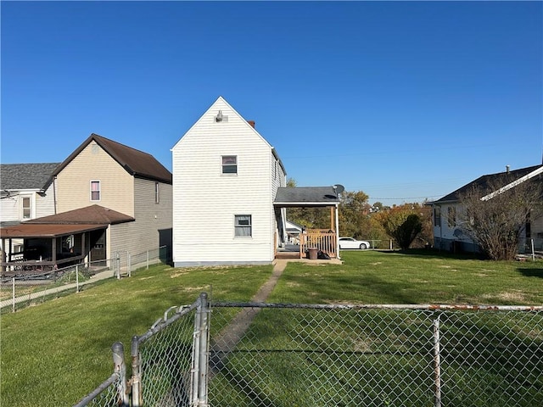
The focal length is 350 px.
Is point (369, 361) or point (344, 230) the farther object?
point (344, 230)

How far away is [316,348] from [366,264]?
1186cm

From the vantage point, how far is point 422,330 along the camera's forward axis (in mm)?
6191

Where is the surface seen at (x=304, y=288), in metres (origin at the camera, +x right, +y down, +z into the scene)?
(0.99, 2.58, 10.69)

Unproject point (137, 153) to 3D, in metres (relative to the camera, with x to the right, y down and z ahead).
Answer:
(-10.43, -3.85, 27.44)

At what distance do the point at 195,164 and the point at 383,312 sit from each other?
1331 centimetres

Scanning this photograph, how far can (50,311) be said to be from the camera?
9.59 meters

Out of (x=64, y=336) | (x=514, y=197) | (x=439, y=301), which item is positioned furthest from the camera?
(x=514, y=197)

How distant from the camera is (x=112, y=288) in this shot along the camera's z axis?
13062mm

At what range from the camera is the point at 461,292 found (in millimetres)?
9648

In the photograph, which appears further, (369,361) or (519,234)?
(519,234)

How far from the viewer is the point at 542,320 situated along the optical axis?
6.37 m

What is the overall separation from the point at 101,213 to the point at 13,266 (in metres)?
5.32

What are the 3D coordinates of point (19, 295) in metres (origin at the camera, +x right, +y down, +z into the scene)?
(-9.34, 3.41, 13.10)

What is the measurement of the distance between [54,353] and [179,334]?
78.0 inches

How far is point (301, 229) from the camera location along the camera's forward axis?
31.0 m

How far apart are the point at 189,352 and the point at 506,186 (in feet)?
62.0

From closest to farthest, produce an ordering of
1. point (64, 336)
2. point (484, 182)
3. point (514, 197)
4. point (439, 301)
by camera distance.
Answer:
1. point (64, 336)
2. point (439, 301)
3. point (514, 197)
4. point (484, 182)

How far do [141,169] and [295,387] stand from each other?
2234cm

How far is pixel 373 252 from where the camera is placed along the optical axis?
25.2 metres

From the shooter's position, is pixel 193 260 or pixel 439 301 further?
pixel 193 260

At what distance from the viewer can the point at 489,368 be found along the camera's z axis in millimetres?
4555

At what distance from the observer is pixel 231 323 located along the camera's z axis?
6.86 meters
